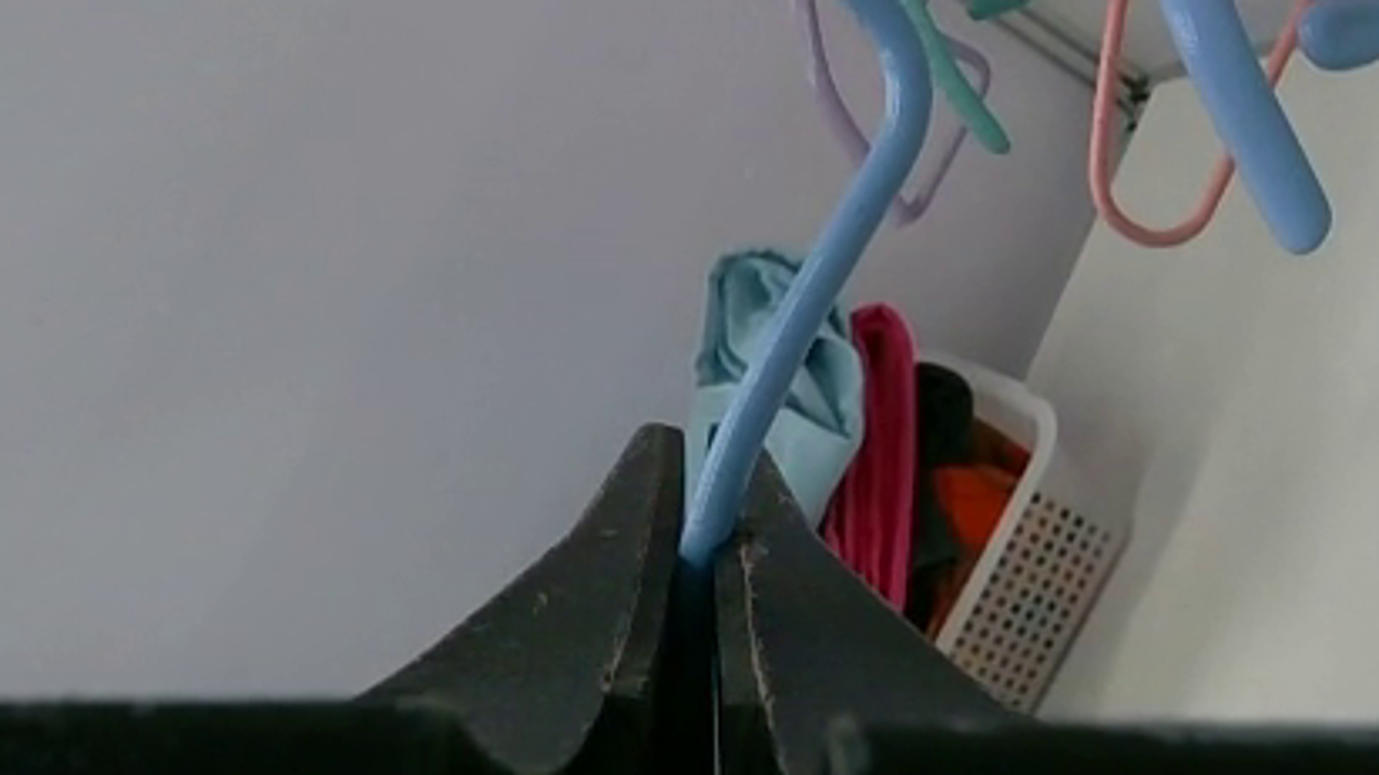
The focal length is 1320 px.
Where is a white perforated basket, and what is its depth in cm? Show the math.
Position in the image: (1041, 575)
Edge pixels: (1022, 383), (1036, 698)
Size in the image = √((1036 − 1022)² + (698 − 383)²) = 315 px
Real size ≈ 19.1 cm
Distance from the camera = focal length × real size ÷ size in the image = 1320 × 19.1 ÷ 315 = 80.0 cm
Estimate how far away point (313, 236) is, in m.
0.932
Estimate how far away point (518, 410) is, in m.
0.979
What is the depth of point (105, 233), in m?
0.888
